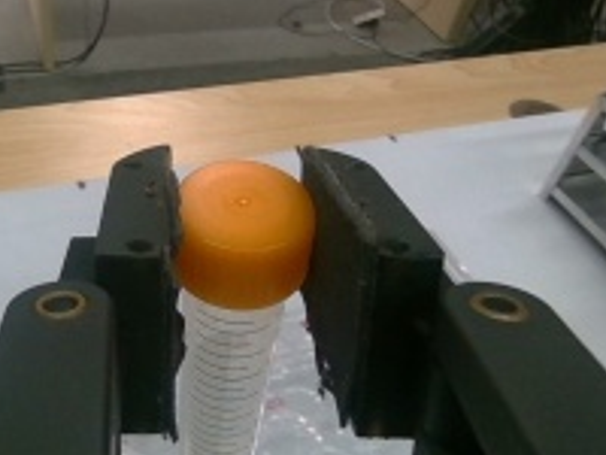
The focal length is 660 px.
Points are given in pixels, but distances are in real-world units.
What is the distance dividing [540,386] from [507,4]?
6.417 ft

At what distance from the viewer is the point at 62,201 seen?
13.16 inches

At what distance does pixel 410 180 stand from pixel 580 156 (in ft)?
0.290

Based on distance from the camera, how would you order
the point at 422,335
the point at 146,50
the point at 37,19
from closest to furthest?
the point at 422,335 < the point at 37,19 < the point at 146,50

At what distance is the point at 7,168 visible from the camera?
37.2 centimetres

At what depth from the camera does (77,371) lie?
59 millimetres

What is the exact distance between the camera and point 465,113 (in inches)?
20.15

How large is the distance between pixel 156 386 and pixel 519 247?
0.336 metres

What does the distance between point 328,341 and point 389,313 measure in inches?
0.59

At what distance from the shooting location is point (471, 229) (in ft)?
1.281

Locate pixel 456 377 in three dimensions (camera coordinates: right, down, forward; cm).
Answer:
(1.5, 1.5, 7.3)

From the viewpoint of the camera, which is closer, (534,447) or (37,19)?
(534,447)

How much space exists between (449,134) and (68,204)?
0.250m

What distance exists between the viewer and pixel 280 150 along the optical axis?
0.439 meters

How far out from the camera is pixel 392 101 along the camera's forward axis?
506mm

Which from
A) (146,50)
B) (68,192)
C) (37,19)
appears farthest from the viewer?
(146,50)

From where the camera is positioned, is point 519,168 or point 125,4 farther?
point 125,4

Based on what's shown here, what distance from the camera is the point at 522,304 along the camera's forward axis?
0.256 ft

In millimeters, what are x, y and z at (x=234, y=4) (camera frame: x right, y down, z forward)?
(-208, -678, 1972)

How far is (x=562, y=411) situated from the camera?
0.062 metres

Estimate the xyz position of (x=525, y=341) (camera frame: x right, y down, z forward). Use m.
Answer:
(0.022, 0.011, 0.072)

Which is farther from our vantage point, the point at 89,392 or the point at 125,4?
the point at 125,4
